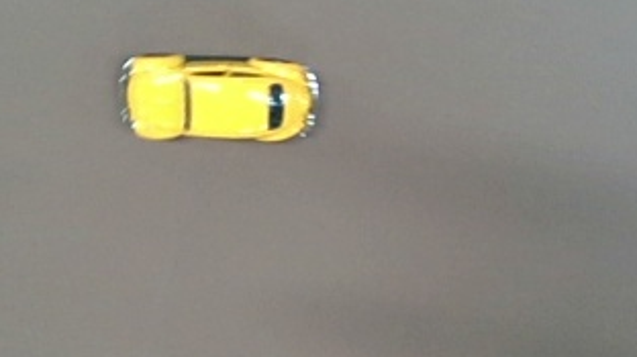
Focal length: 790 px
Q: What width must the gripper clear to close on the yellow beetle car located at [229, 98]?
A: 4.5cm
